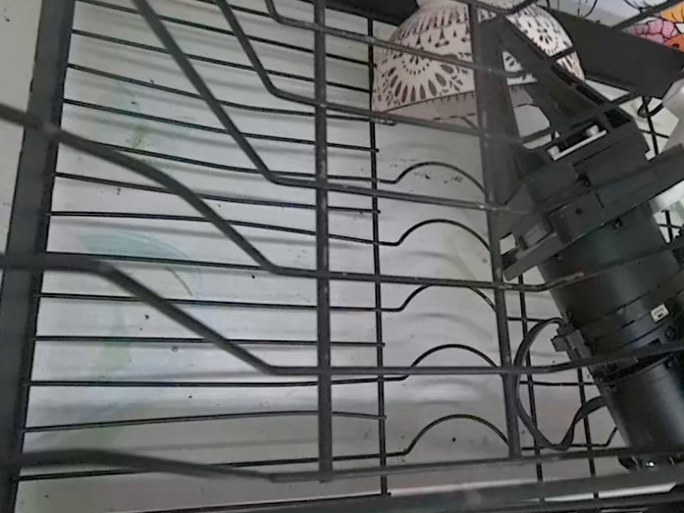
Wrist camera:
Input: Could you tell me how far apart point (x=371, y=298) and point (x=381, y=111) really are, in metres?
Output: ~0.096 m
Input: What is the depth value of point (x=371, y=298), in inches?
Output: ~14.2 in
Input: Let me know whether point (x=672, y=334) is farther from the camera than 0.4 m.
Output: no
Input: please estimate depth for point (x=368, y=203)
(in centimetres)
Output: ~38.0 cm
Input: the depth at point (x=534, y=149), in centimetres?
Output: ~27.0 cm
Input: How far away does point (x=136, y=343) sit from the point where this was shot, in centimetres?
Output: ~34.7 cm
